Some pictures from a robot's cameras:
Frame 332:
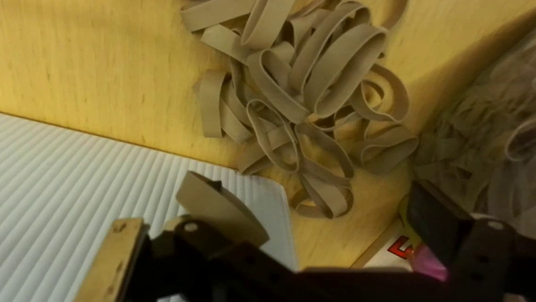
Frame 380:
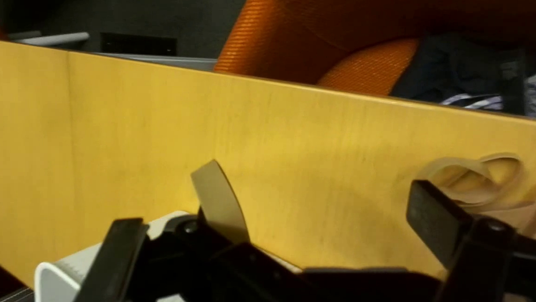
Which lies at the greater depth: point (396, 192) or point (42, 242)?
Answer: point (42, 242)
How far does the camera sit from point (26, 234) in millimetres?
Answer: 605 mm
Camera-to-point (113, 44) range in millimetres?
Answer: 1460 mm
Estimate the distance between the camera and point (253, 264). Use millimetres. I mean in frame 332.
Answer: 90 mm
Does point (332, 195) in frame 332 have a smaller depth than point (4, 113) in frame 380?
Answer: yes
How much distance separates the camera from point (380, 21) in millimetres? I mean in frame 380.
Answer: 497 mm
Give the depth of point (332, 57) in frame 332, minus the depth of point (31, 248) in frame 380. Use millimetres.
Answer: -421 mm
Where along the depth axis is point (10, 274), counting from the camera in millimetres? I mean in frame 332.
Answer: 149 mm
